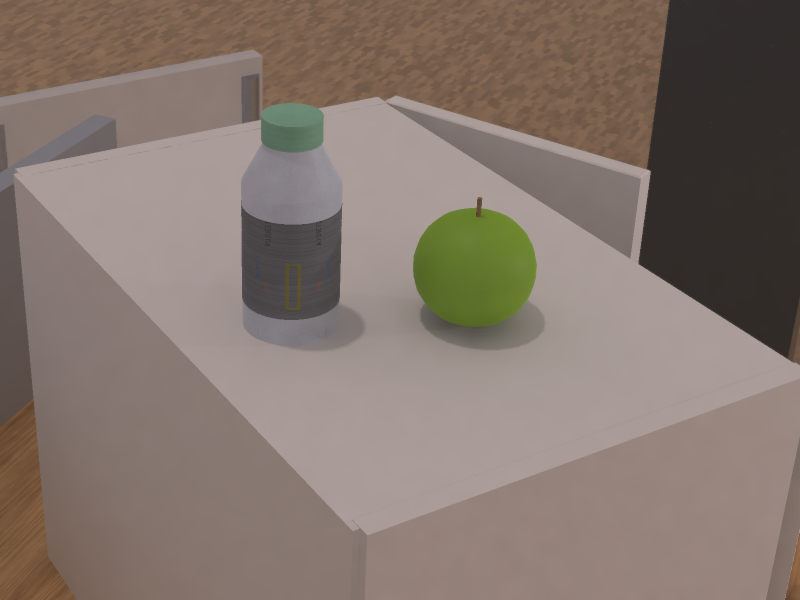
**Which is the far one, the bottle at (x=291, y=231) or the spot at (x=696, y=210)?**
the spot at (x=696, y=210)

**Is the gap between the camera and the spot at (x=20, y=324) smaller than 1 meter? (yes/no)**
no

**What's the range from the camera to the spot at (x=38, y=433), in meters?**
1.012 meters

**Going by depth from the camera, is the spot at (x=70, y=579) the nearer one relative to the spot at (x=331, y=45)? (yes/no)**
yes

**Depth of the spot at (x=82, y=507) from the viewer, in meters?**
0.965 meters

